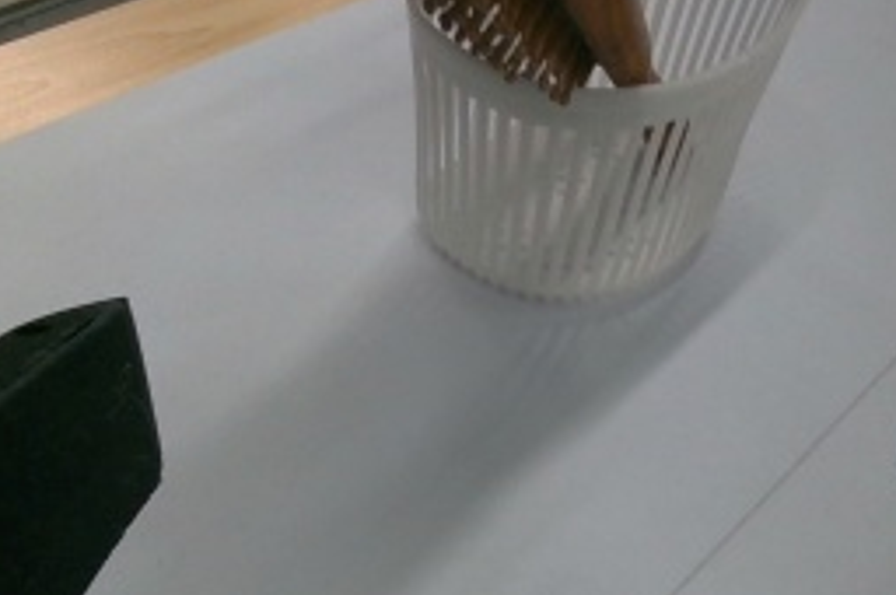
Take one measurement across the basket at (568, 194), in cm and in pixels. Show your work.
Real span ≈ 10.5 cm
Opposite edges: (419, 146), (744, 133)
Span in pixels = √((744 − 419)² + (146 − 133)²) = 325 px
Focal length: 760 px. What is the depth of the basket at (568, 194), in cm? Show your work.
Depth = focal length × real span ÷ span in pixels = 760 × 10.5 ÷ 325 = 24.6 cm
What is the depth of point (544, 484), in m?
0.23
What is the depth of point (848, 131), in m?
0.35
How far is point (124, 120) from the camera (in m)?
0.32
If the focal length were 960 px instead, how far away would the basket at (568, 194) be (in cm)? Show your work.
Depth = focal length × real span ÷ span in pixels = 960 × 10.5 ÷ 325 = 31.0 cm
